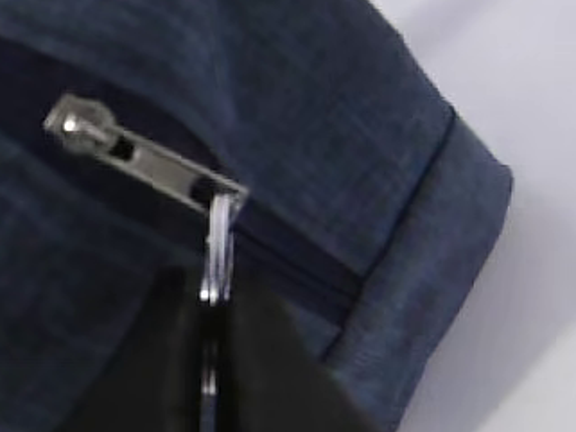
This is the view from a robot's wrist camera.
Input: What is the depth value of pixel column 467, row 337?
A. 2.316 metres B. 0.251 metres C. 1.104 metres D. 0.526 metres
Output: B
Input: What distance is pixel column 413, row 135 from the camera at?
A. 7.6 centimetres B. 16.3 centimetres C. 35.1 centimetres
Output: B
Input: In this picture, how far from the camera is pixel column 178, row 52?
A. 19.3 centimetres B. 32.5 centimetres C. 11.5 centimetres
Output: C
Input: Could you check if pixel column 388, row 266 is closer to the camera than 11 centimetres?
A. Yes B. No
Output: B
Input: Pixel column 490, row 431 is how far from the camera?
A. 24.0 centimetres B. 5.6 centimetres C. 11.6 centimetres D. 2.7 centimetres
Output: A
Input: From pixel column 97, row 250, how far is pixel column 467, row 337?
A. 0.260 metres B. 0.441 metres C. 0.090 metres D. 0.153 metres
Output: D
